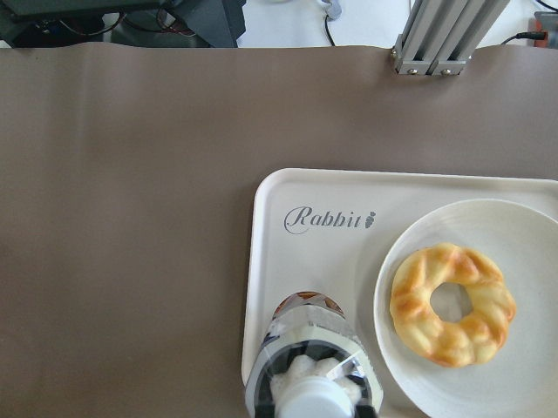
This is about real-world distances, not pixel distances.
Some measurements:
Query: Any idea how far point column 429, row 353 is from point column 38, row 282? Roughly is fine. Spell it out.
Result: thirty-eight centimetres
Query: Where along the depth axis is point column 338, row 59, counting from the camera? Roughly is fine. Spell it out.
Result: forty-two centimetres
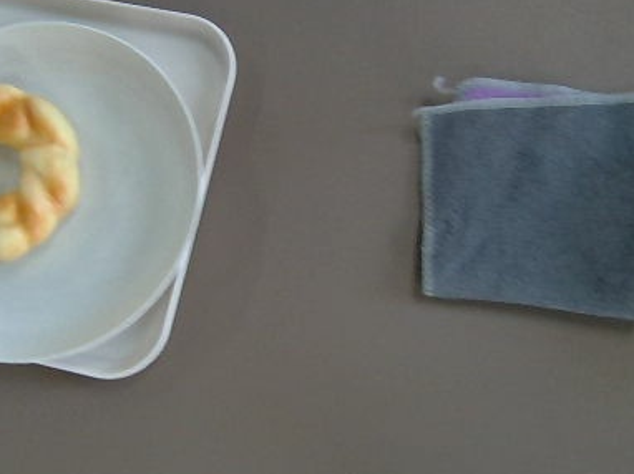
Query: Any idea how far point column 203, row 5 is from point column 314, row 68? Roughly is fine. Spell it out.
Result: eight centimetres
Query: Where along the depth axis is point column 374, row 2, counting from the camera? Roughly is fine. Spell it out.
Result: forty-seven centimetres
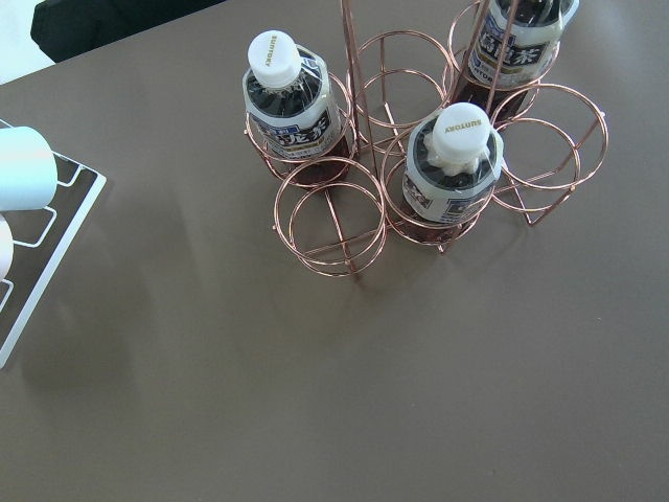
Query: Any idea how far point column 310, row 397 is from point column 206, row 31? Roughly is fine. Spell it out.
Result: forty-three centimetres
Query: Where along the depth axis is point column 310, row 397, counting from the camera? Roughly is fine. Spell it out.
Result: forty-six centimetres
